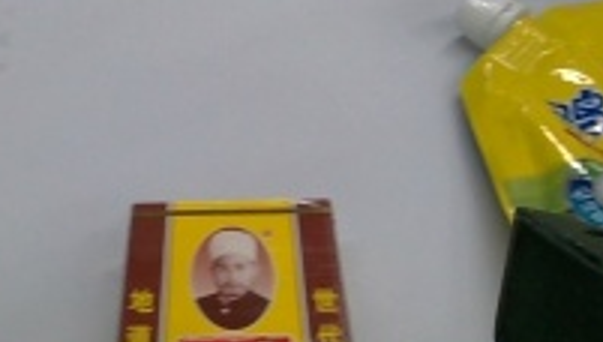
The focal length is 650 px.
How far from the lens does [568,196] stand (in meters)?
0.204

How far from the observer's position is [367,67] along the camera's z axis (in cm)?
27.5

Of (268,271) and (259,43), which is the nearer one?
(268,271)

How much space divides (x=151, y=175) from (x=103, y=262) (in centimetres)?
4.0

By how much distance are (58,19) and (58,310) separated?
0.160 m

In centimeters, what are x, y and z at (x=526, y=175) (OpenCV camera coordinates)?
(6.7, 0.2, 21.6)

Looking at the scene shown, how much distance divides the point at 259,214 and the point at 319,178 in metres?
0.048

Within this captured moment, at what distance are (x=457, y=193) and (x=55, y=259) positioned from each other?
134 millimetres

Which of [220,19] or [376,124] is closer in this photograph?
[376,124]

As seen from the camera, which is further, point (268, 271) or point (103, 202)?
point (103, 202)

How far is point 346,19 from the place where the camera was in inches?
11.75

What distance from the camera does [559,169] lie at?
0.212m

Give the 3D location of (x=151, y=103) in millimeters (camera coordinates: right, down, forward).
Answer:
(-59, -27, 253)

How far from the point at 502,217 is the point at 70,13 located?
0.670 feet

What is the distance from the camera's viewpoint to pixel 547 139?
224 mm

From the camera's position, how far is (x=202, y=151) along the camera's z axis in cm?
23.6

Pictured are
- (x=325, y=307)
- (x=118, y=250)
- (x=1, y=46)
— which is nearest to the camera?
(x=325, y=307)

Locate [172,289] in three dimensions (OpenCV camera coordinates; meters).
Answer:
(-0.034, 0.031, 0.167)

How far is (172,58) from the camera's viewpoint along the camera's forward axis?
10.79 inches

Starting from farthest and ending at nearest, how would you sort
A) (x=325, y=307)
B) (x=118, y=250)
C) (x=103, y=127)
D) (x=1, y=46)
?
(x=1, y=46)
(x=103, y=127)
(x=118, y=250)
(x=325, y=307)

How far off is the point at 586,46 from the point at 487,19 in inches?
1.51

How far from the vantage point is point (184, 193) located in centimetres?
22.2

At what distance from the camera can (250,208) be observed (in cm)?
18.8
